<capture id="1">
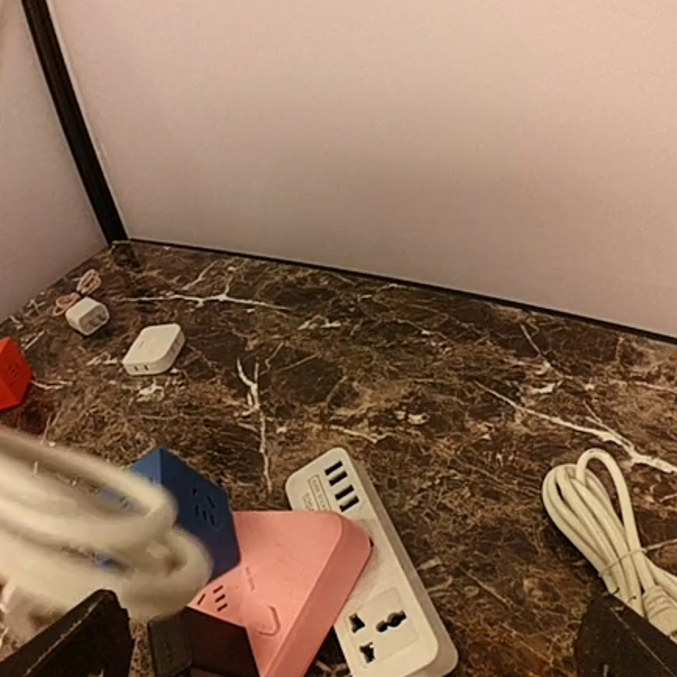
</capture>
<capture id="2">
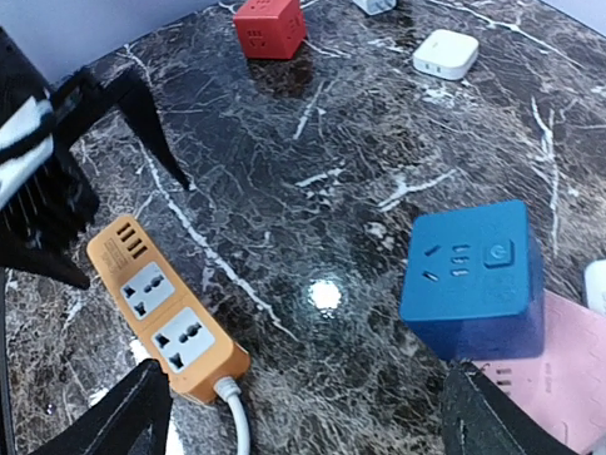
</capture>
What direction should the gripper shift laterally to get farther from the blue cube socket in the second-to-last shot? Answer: Right.
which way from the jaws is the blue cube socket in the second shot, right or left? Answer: Right.
